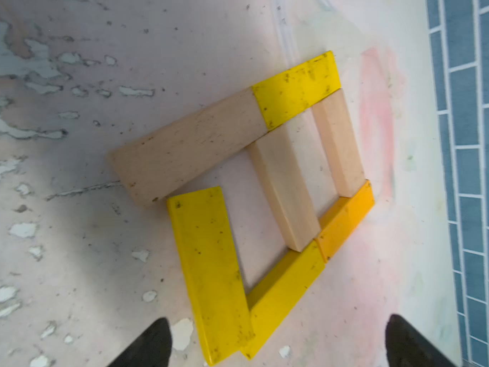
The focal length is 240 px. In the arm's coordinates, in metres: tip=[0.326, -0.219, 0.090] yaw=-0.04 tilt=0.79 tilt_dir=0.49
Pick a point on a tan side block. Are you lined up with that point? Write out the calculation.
Tan side block: at (163, 160)
Spot straight below the gripper: (209, 266)
Error right in the image ≈ -0.021 m
Error up in the image ≈ 0.058 m
Image right, in the arm's axes = (cos(yaw), sin(yaw)) = (cos(-0.04), sin(-0.04)) = (0.999, -0.040)
Image up, in the arm's axes = (-sin(yaw), cos(yaw)) = (0.040, 0.999)
Move = error right × image right + error up × image up = -0.021 × (0.999, -0.040) + 0.058 × (0.040, 0.999) = (-0.019, 0.059) m
Goal = tip + move = (0.326, -0.219) + (-0.019, 0.059) = (0.307, -0.160) m
Distance to move = √((-0.019)² + 0.059²) = 0.062 m
Lined up (within 0.02 m)? 0.062 ≥ 0.02, so no
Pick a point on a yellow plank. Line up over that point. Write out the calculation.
Yellow plank: at (275, 296)
Spot straight below the gripper: (209, 266)
Error right in the image ≈ 0.049 m
Error up in the image ≈ -0.036 m
Image right, in the arm's axes = (cos(yaw), sin(yaw)) = (cos(-0.04), sin(-0.04)) = (0.999, -0.040)
Image up, in the arm's axes = (-sin(yaw), cos(yaw)) = (0.040, 0.999)
Move = error right × image right + error up × image up = 0.049 × (0.999, -0.040) + (-0.036) × (0.040, 0.999) = (0.048, -0.038) m
Goal = tip + move = (0.326, -0.219) + (0.048, -0.038) = (0.374, -0.257) m
Distance to move = √(0.048² + (-0.038)²) = 0.061 m
Lined up before moving (within 0.02 m)? 0.061 ≥ 0.02, so no
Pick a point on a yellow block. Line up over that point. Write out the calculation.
Yellow block: at (286, 94)
Spot straight below the gripper: (209, 266)
Error right in the image ≈ 0.064 m
Error up in the image ≈ 0.102 m
Image right, in the arm's axes = (cos(yaw), sin(yaw)) = (cos(-0.04), sin(-0.04)) = (0.999, -0.040)
Image up, in the arm's axes = (-sin(yaw), cos(yaw)) = (0.040, 0.999)
Move = error right × image right + error up × image up = 0.064 × (0.999, -0.040) + 0.102 × (0.040, 0.999) = (0.068, 0.099) m
Goal = tip + move = (0.326, -0.219) + (0.068, 0.099) = (0.394, -0.120) m
Distance to move = √(0.068² + 0.099²) = 0.120 m
Lined up before moving (within 0.02 m)? 0.120 ≥ 0.02, so no
